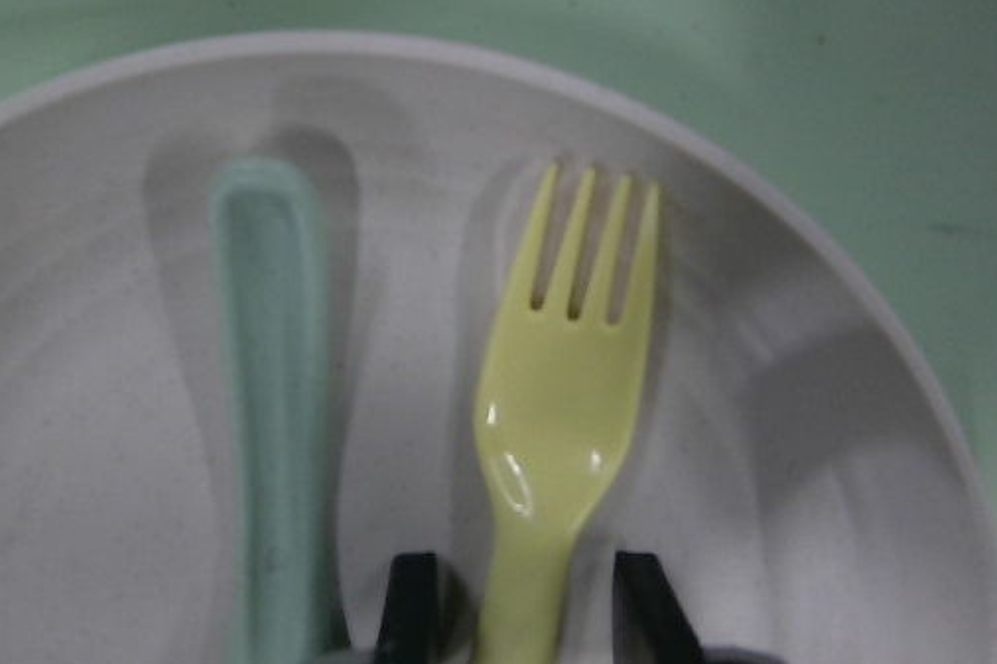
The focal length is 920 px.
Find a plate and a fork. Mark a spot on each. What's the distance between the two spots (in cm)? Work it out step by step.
Plate: at (30, 497), depth: about 14.8 cm
Fork: at (564, 361), depth: about 14.0 cm
Gap across the image: about 8.8 cm
Depth gap = 14.8 - 14.0 = 0.8 cm
Distance = sqrt(gap across the image^2 + depth gap^2) = sqrt(8.8^2 + 0.8^2) = 8.8 cm
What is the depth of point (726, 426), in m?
0.15
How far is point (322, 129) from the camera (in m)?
0.13
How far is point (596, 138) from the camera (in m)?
0.13
